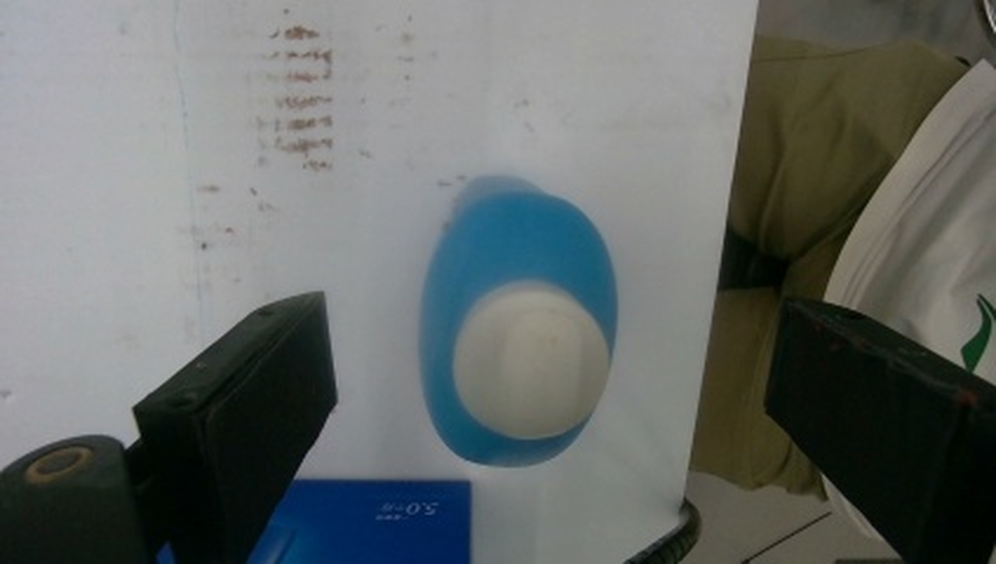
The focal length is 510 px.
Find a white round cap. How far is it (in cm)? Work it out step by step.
Location: (529, 358)
Endpoints: (460, 330), (600, 392)
Span in the image = √((600 − 460)² + (392 − 330)²) = 153 px
Actual span ≈ 3.1 cm
Depth = focal length × actual span ÷ span in the image = 510 × 3.1 ÷ 153 = 10.3 cm
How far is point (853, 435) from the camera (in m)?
0.076
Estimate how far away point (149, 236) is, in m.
0.276
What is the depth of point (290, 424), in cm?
8.2
